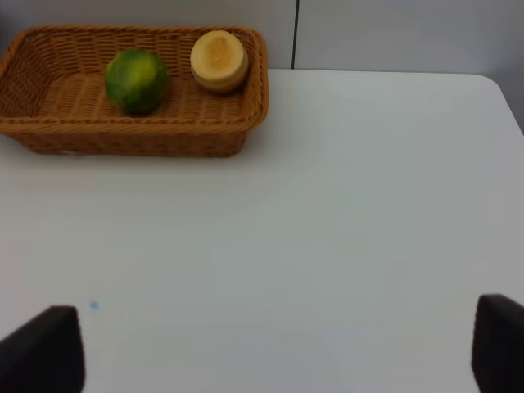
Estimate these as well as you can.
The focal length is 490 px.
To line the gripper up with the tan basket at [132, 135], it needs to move 13.0 cm to the left.
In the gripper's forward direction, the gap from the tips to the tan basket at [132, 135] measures 37.7 cm.
